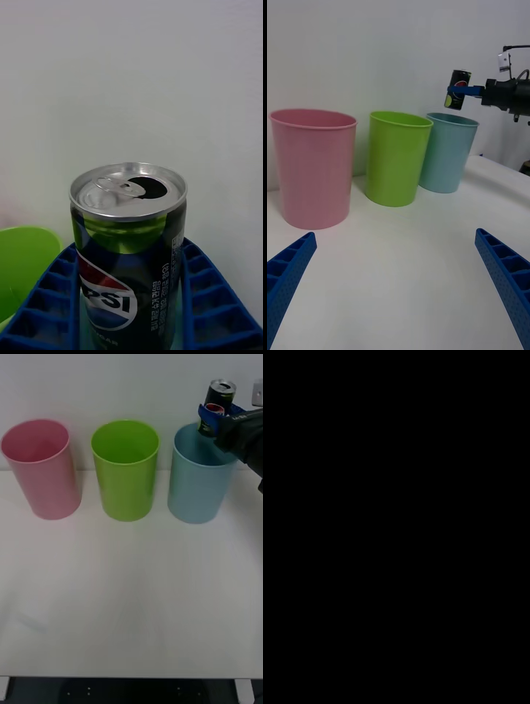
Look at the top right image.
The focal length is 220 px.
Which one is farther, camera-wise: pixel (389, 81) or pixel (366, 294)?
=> pixel (389, 81)
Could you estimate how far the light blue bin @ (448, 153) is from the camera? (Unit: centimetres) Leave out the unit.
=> 57.3
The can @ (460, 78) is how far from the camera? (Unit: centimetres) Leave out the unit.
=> 51.9
